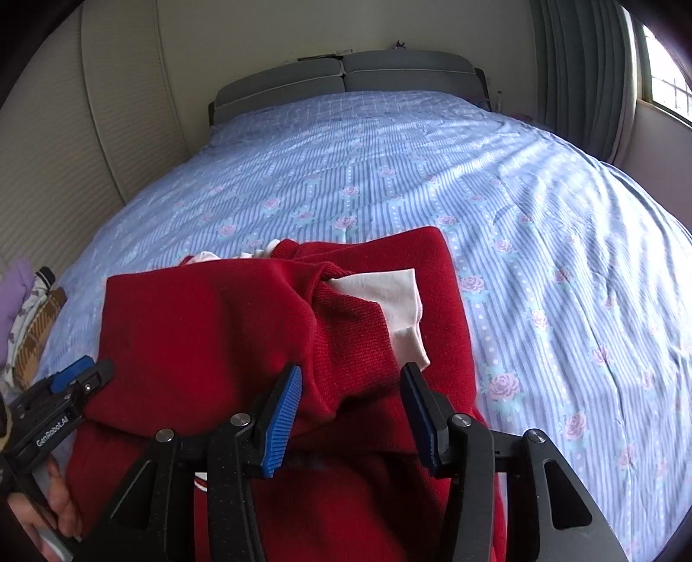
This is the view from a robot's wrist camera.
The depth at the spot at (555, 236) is 8.9 inches.
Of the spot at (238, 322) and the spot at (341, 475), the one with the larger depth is the spot at (238, 322).
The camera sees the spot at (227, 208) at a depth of 13.5 inches.
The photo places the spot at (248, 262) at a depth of 6.9 inches.
